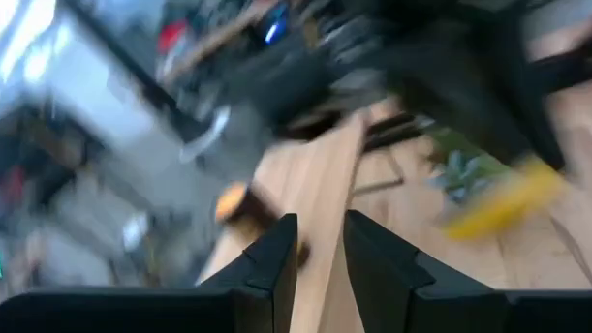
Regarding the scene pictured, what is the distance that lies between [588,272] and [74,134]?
9.899 ft

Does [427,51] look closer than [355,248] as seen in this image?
No

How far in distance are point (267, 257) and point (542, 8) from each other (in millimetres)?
143

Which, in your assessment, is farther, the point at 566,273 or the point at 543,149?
the point at 566,273

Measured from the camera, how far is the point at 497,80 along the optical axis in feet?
0.424

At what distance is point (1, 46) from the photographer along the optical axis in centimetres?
253.0

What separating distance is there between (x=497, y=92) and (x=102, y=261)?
11.277 ft

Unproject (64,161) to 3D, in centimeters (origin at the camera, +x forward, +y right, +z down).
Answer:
(231.4, -172.3, -3.9)

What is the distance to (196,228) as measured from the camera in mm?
2580

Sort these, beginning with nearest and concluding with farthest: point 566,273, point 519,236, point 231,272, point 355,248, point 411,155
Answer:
point 231,272 → point 355,248 → point 566,273 → point 519,236 → point 411,155

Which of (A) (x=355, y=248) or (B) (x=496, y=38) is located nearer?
(A) (x=355, y=248)

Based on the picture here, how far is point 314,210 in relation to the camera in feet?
1.229

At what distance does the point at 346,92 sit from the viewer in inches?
5.78

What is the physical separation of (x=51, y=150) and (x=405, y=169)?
2.621m

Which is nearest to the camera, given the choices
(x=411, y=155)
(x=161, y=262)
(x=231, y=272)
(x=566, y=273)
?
(x=231, y=272)

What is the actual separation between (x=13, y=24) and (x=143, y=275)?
7.443ft

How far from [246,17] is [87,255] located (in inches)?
99.10

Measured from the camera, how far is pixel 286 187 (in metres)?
0.452

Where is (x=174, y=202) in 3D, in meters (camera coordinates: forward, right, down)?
(3.219, -1.247, 0.375)

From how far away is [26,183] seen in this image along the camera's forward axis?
222.5 centimetres

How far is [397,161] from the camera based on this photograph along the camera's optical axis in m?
0.583

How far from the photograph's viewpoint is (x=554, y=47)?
554 mm

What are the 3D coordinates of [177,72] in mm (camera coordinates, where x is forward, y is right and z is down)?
(2851, -1072, -856)
